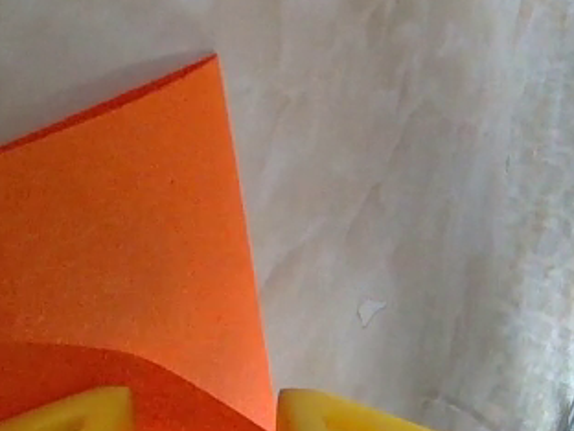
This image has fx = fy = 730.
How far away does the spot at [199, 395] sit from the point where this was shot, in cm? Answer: Around 10.8 centimeters.
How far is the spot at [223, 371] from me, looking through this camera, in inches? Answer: Its depth is about 4.8 inches.
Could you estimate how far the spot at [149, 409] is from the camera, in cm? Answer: Its depth is about 10.0 centimeters.
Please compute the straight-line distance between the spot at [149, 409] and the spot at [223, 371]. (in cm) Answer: Somewhere around 2.2 centimeters.
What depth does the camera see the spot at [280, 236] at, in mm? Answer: 137 millimeters.
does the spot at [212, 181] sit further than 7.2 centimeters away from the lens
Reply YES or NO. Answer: YES
